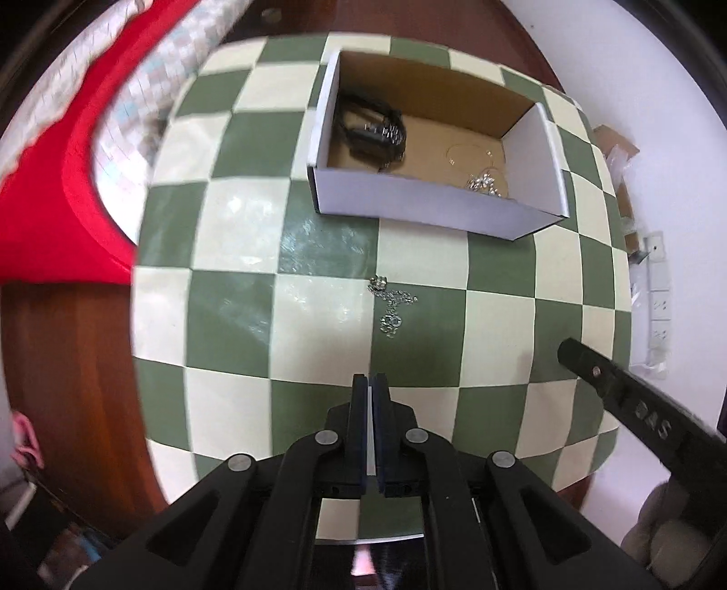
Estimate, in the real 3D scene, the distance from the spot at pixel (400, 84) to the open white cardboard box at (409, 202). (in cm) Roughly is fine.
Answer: 12 centimeters
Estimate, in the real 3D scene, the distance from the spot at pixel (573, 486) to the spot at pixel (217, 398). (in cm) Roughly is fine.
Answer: 43 centimeters
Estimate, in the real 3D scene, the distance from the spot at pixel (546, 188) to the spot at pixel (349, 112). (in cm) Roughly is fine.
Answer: 18 centimeters
